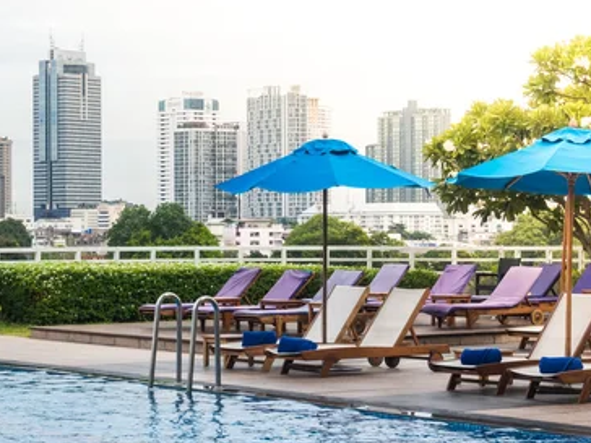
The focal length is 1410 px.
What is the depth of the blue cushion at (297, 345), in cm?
1345.3
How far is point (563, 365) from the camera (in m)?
11.422
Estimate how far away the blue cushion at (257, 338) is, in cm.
1417.2
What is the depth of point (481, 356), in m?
11.945
